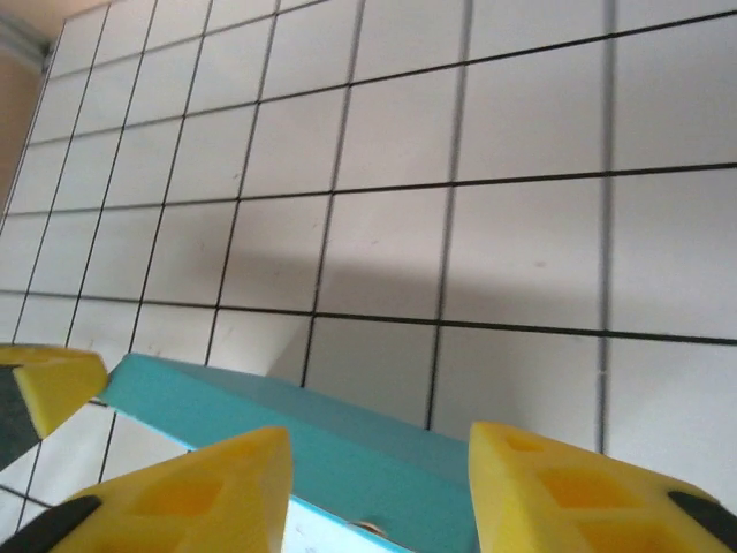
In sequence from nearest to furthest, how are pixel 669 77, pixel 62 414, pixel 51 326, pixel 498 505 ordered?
pixel 498 505, pixel 62 414, pixel 669 77, pixel 51 326

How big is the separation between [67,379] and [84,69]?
0.551 metres

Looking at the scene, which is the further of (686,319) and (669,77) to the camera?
(669,77)

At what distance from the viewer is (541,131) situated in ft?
1.006

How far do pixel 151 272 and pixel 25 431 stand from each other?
0.260 metres

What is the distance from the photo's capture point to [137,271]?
17.81 inches

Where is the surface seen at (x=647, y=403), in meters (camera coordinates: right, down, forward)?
(0.152, 0.066, 0.245)

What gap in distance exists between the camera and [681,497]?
0.061 meters

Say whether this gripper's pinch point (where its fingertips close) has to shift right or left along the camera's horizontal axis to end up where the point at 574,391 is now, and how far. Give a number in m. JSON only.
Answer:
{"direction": "right", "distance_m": 0.117}

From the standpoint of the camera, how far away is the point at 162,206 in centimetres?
46.1

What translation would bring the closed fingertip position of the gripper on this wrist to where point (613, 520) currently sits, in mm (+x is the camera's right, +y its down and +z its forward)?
(29, -4, -36)

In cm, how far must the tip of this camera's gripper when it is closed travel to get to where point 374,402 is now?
22.5

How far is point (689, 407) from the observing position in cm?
23.6

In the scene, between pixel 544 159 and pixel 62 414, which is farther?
pixel 544 159

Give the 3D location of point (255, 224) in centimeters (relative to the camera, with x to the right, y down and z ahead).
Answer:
(-9.9, -5.0, 40.0)

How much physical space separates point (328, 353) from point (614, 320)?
0.623 feet

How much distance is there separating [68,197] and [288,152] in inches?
12.56

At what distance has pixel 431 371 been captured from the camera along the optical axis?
300 millimetres

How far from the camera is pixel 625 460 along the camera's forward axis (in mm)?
243

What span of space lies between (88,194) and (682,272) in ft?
1.894

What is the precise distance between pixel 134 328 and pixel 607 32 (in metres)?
0.461

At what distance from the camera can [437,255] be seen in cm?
31.8

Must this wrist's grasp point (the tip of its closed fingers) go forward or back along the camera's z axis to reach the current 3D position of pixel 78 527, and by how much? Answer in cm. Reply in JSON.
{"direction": "back", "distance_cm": 3.5}

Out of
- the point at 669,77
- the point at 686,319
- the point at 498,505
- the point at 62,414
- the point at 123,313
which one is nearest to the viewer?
the point at 498,505

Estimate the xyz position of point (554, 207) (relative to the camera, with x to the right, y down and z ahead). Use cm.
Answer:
(12.0, -4.7, 29.1)

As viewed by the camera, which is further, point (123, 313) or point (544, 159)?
point (123, 313)

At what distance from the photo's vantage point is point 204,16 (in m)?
0.506
